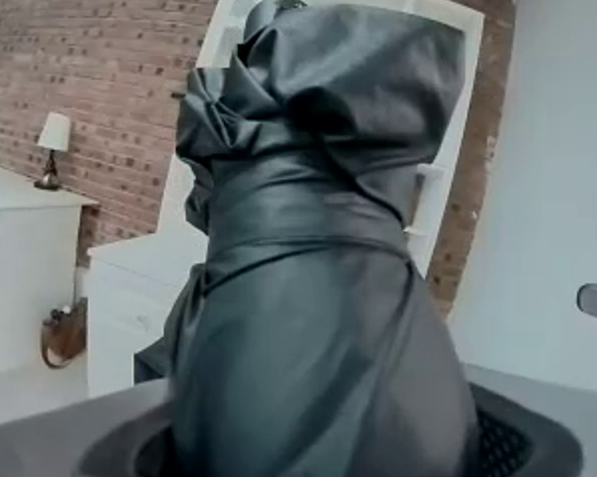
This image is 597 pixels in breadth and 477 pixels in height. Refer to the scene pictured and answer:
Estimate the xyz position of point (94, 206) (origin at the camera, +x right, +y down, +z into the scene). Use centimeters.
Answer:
(-110.0, -15.8, 147.3)

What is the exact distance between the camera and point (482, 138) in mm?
1260

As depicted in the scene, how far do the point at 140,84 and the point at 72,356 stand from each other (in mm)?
1410

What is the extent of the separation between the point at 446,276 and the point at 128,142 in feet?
5.700

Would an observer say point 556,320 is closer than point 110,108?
Yes

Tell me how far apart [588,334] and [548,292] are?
21.5 centimetres

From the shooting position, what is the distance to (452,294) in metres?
1.372

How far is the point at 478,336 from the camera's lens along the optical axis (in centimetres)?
112.7

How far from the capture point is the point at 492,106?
1.233m

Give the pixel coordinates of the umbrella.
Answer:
(326, 306)

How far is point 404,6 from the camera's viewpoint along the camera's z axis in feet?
3.042

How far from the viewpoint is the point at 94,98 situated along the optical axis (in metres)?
1.400

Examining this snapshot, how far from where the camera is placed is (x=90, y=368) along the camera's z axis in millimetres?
826

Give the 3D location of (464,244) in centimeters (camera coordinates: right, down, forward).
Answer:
(80.2, 3.7, 133.5)

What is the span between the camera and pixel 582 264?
27.49 inches

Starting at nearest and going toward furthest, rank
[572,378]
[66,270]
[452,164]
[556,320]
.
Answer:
1. [572,378]
2. [556,320]
3. [452,164]
4. [66,270]

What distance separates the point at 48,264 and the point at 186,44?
1.255 meters

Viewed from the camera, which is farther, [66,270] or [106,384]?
[66,270]
